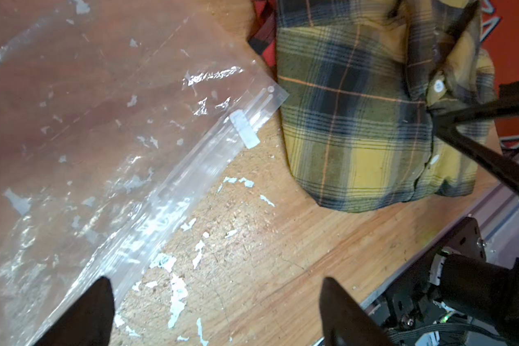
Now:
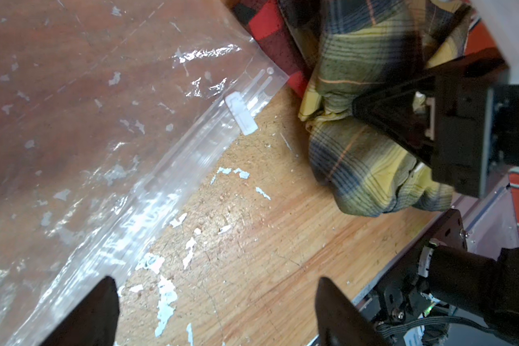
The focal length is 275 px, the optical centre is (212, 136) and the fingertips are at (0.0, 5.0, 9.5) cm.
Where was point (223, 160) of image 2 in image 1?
[228, 171]
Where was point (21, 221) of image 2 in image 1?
[55, 223]
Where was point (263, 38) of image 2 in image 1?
[274, 65]
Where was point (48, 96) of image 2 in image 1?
[77, 118]
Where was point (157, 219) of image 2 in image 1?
[168, 224]
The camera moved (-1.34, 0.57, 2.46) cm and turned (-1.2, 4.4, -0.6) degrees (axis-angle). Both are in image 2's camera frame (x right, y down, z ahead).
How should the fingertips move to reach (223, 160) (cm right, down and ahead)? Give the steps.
Same point in image 1: (228, 171)
Lens distortion: small
Corrected for the turn = (228, 171) rotated by (1.2, -4.4, 0.6) degrees = (207, 165)
Parallax in x = 207 - 223 = -16 px
Pixels from centre = 207 - 212 = -5 px
Depth = (focal length * move right - pixels from centre * move ahead) / parallax = (275 * (-1.34) - (-5) * 2.46) / (-16) = (-368.5 - (-12.3)) / (-16) = -356.2 / (-16) = 22.3 cm
Right of the camera ≈ 0.8 cm
Down from the camera ≈ 1.8 cm
Offset = (right, down, depth) - fingertips = (0.8, 1.8, 22.3) - (0.0, 5.0, 9.5) = (0.8, -3.2, 12.8) cm
Between the fingers? no
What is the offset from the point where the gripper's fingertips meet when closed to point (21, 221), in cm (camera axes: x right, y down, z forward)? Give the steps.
Same point in image 1: (55, 223)
Lens distortion: small
Corrected for the turn = (55, 223) rotated by (1.2, -4.4, 0.6) degrees = (26, 219)
Parallax in x = 26 - 21 = 5 px, too small to triangulate
Estimated depth ≈ 16.3 cm
Right of the camera ≈ -11.4 cm
Down from the camera ≈ 4.7 cm
Offset = (right, down, depth) - fingertips = (-11.4, 4.7, 16.3) - (0.0, 5.0, 9.5) = (-11.4, -0.3, 6.8) cm
Between the fingers? no
